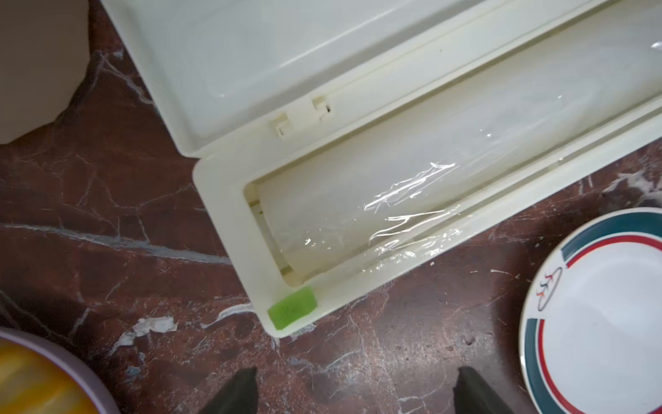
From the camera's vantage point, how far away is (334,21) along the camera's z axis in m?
0.141

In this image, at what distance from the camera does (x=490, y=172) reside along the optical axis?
0.464 ft

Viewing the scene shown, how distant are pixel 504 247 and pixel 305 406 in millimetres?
194

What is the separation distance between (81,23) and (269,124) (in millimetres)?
180

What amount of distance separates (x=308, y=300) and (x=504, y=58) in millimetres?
151

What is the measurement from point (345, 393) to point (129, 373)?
0.165 m

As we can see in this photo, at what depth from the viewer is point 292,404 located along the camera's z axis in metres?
0.218

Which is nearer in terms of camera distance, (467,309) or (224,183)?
(224,183)

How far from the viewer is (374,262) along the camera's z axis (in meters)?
0.141

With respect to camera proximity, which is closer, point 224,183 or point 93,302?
point 224,183

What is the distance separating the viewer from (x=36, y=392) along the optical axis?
192 mm

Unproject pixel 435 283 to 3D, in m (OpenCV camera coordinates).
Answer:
(0.082, 0.057, 0.214)

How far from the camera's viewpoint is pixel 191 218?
22.2 cm

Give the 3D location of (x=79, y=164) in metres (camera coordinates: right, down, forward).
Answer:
(-0.182, -0.028, 0.226)

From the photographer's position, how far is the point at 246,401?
0.079 meters

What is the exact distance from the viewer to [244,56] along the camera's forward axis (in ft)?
0.471

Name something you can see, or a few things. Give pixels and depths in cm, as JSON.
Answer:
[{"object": "plastic wrap", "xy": [389, 197], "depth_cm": 14.2}]
